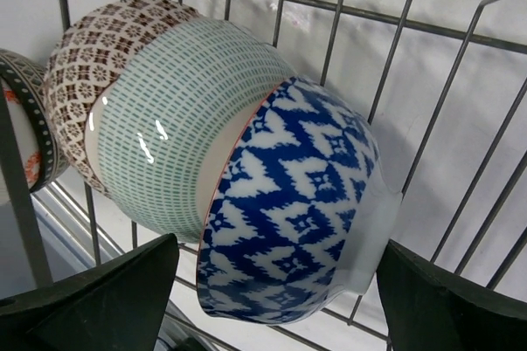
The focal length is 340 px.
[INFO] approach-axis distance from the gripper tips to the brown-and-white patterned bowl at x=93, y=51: 6 centimeters
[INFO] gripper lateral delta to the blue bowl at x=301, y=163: 1 centimeter to the right
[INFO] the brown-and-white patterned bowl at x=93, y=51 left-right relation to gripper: left
